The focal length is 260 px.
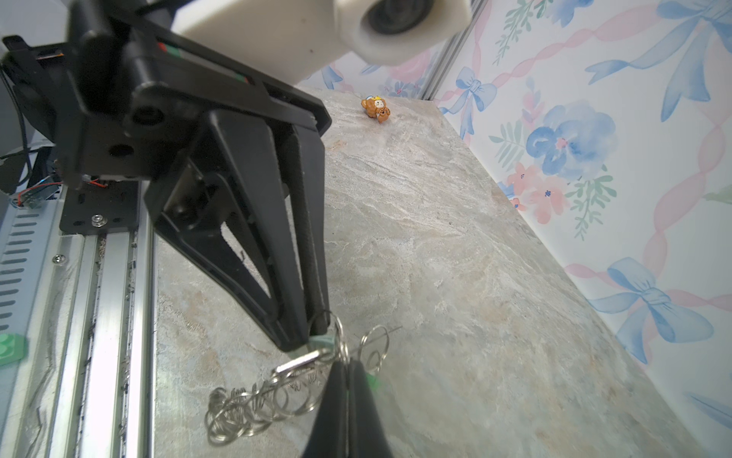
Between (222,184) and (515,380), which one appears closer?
(222,184)

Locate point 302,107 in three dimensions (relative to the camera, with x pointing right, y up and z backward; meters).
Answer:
(-0.025, 0.059, -0.133)

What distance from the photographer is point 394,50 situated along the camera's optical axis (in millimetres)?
91

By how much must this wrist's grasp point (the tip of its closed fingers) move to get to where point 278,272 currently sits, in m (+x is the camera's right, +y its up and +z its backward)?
(-0.027, 0.036, 0.000)

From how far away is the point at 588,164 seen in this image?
523mm

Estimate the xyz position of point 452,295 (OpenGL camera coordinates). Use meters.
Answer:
(0.168, -0.101, -0.420)

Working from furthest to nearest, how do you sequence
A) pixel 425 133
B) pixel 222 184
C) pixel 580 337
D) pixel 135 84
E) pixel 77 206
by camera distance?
pixel 425 133 > pixel 580 337 > pixel 77 206 > pixel 222 184 > pixel 135 84

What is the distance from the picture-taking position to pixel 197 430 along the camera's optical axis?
240 mm

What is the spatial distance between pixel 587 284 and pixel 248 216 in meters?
0.707

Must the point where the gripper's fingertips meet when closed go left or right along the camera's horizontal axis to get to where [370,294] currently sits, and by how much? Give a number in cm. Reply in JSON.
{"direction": "right", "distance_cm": 2.8}

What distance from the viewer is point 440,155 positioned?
2.143ft

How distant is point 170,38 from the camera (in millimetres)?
85

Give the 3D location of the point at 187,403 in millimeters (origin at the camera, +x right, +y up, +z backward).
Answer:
(-158, -157, -248)

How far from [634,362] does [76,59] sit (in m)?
0.766

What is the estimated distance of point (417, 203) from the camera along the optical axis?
0.518 meters

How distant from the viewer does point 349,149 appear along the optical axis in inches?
21.56

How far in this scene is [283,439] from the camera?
25.5 cm

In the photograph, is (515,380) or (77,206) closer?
(77,206)

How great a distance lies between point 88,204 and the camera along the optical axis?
31.5cm

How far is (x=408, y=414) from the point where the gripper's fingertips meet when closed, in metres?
0.266

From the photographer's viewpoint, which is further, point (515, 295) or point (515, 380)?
point (515, 295)

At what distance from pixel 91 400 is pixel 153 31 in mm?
303

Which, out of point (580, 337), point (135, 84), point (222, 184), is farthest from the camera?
point (580, 337)

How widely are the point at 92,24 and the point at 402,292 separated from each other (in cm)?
38.2

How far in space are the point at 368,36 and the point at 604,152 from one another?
25.49 inches

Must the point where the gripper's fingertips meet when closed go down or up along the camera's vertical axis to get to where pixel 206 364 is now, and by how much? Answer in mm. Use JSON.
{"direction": "down", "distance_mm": 82}

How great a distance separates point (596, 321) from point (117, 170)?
0.714 meters
